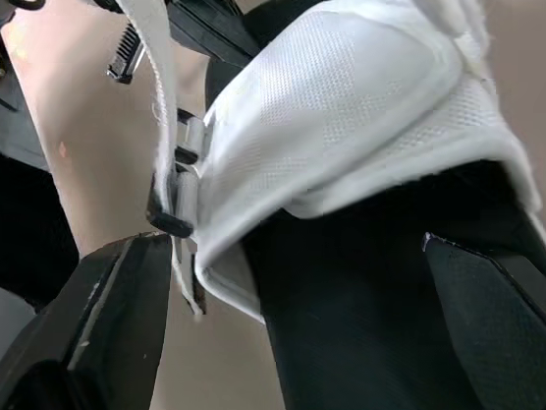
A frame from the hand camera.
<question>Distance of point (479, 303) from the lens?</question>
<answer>approximately 0.078 m</answer>
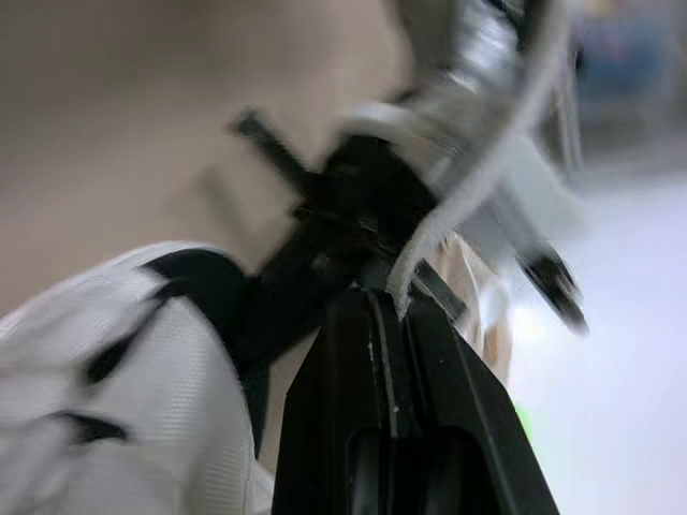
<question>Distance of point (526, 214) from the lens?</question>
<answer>approximately 0.101 m</answer>
